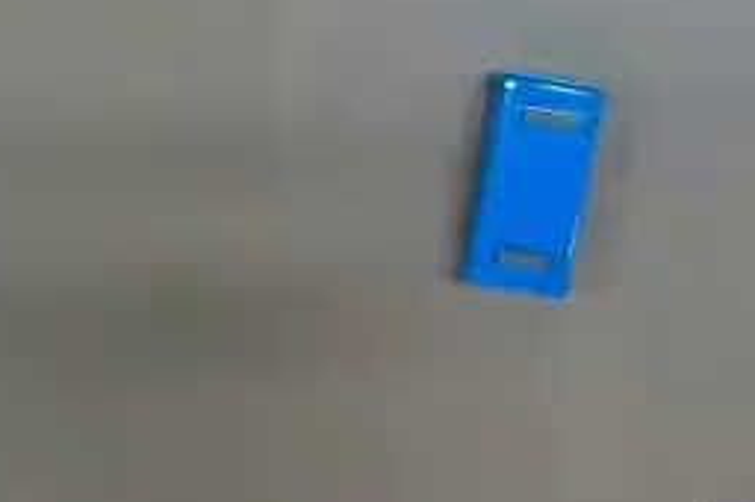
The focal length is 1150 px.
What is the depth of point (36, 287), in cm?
60.3
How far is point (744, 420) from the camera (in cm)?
62.1
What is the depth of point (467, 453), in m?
0.618
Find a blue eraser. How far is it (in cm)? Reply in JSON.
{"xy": [541, 119], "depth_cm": 56.5}
